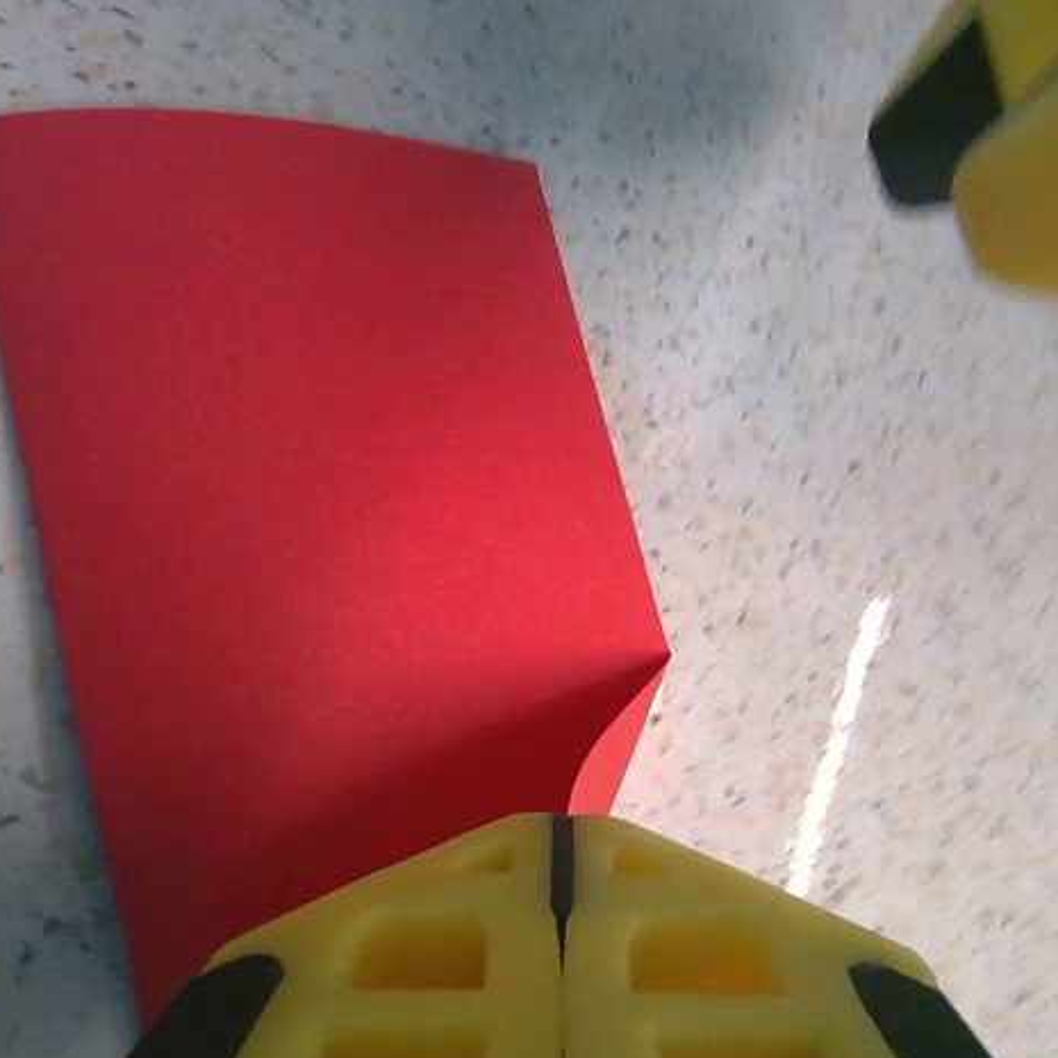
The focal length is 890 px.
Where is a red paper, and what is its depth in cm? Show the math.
Location: (358, 620)
Endpoints: (49, 571), (610, 449)
Size in pixels = sqrt((610 - 49)^2 + (571 - 449)^2) = 574 px
True size: about 9.5 cm
Distance from the camera = focal length * true size / size in pixels = 890 * 9.5 / 574 = 14.7 cm
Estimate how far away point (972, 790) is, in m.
0.207
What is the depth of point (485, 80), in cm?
17.0
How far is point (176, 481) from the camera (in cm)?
12.4
